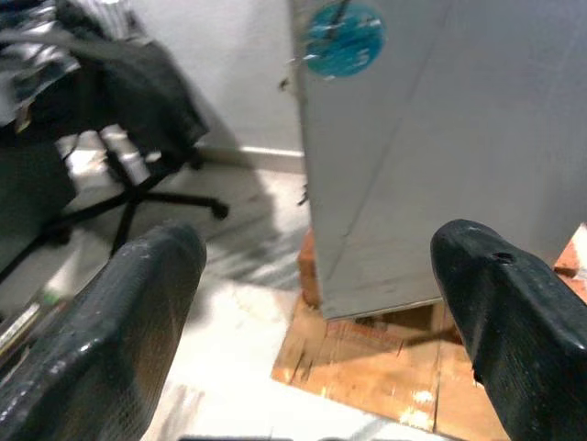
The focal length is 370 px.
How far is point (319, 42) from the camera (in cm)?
34.2
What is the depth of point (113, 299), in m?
0.06
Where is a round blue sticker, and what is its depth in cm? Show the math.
Location: (343, 37)
Endpoints: (306, 30), (380, 51)
Apparent span = √((380 − 306)² + (51 − 30)²) = 77 px
Physical span ≈ 7.4 cm
Distance = focal length × physical span ÷ apparent span = 370 × 7.4 ÷ 77 = 35.6 cm
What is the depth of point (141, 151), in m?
0.82
